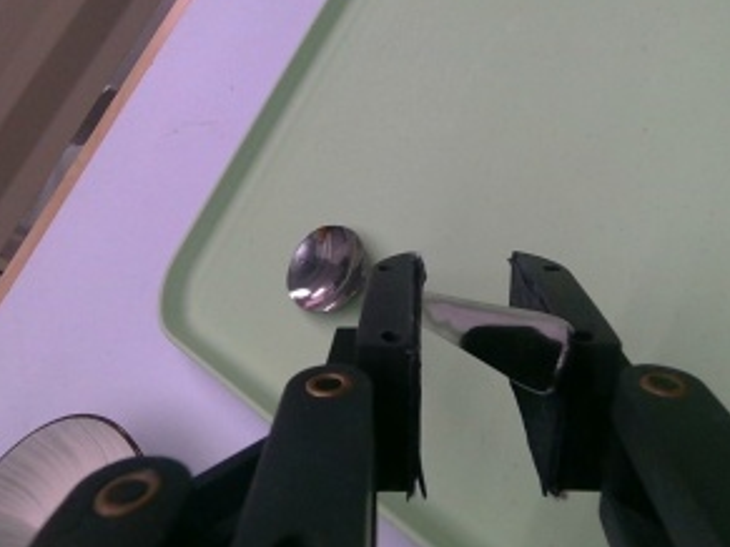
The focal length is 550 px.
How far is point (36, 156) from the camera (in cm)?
124.4
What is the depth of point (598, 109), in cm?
18.5
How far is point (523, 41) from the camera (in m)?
0.216
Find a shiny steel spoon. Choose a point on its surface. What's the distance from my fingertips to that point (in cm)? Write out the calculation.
Where the fingertips would meet: pixel (455, 304), depth ~ 11.4 cm
Shiny steel spoon: pixel (329, 262), depth ~ 21.1 cm
Ahead = object depth - fingertip depth = 21.1 - 11.4 = 9.7 cm
Right of the fingertips ~ -4.0 cm
Down from the fingertips ~ -1.0 cm
Distance = sqrt(ahead**2 + right**2 + down**2) = sqrt(9.7**2 + (-4.0)**2 + (-1.0)**2) = 10.5 cm
